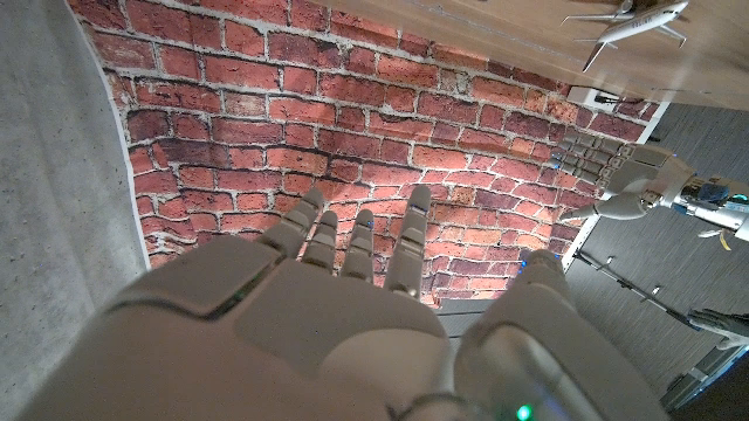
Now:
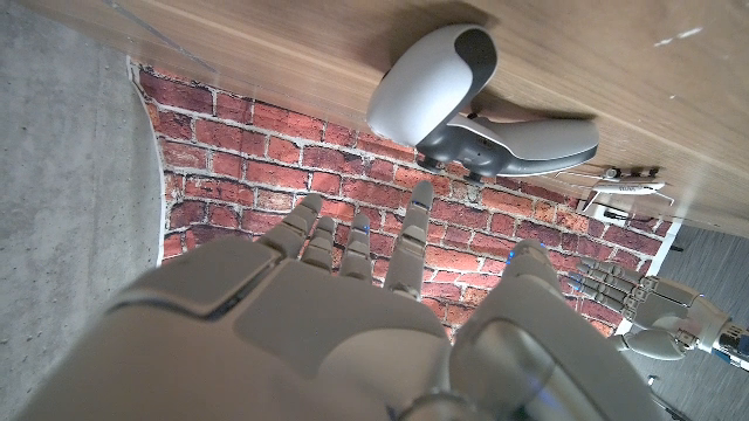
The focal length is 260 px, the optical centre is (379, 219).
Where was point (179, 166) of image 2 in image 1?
[122, 67]
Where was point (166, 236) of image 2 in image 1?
[130, 150]
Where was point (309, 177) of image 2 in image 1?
[280, 73]
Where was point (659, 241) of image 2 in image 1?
[643, 126]
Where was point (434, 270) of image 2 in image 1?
[423, 171]
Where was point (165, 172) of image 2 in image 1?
[106, 71]
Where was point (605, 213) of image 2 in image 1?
[596, 98]
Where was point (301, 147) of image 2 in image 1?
[264, 35]
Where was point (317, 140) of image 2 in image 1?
[283, 24]
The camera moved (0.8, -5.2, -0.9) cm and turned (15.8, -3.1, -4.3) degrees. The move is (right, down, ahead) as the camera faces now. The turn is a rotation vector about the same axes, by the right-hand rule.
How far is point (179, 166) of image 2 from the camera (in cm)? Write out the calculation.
In image 1: (122, 67)
Lens distortion: small, but non-square pixels can throw off triangulation
Estimated depth ≈ 70.3 cm
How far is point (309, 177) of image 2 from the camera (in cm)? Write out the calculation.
In image 1: (280, 73)
Lens distortion: small, but non-square pixels can throw off triangulation
Estimated depth ≈ 77.0 cm
